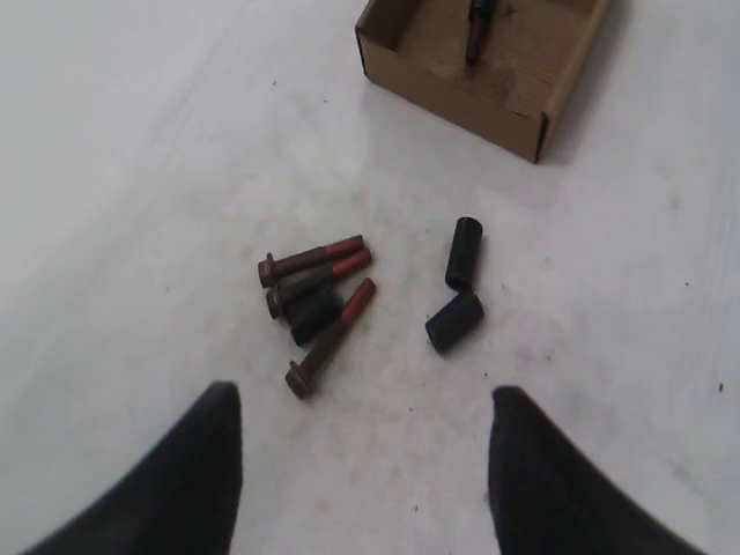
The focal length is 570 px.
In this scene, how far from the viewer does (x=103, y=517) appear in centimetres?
7.6

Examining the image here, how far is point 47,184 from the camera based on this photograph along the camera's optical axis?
0.41 metres

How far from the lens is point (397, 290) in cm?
33.7

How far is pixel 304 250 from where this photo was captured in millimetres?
355

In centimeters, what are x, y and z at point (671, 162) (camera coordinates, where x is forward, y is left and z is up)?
(33.4, -16.6, 5.1)

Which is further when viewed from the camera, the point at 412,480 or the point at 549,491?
the point at 412,480

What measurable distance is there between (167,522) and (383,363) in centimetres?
24.5

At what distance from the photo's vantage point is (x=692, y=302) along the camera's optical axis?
0.30m

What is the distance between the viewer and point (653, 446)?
275mm

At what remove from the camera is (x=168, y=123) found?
421 mm

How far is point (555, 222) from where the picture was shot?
13.22 inches

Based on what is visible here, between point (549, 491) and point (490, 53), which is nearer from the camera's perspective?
point (549, 491)

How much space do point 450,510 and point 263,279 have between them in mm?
158

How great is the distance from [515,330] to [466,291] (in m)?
0.03

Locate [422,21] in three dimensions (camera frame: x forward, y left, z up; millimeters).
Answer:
(413, -26, 166)

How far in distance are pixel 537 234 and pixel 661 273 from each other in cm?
6.9

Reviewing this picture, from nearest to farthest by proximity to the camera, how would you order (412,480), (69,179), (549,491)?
(549,491) → (412,480) → (69,179)

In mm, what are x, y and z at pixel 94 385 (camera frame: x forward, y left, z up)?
(340, 173, -80)

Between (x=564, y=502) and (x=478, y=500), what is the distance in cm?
21.5

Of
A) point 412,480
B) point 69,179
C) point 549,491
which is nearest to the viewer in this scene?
point 549,491

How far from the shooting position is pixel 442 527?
0.28 m

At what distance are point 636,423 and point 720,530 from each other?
2.16 inches
